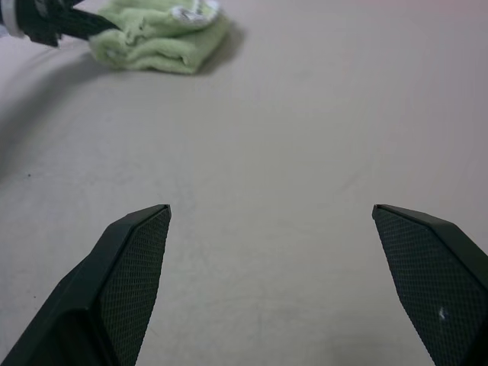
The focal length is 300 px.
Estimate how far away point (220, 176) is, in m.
0.231
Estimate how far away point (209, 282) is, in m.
0.184
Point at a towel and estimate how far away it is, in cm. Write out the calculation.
Pixel: (157, 38)
Endpoints: (91, 36), (225, 36)
Size in pixels = 225 - 91 = 134 px
Real size ≈ 15.8 cm
Depth = focal length * real size / size in pixels = 300 * 15.8 / 134 = 35.4 cm
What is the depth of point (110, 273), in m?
0.061
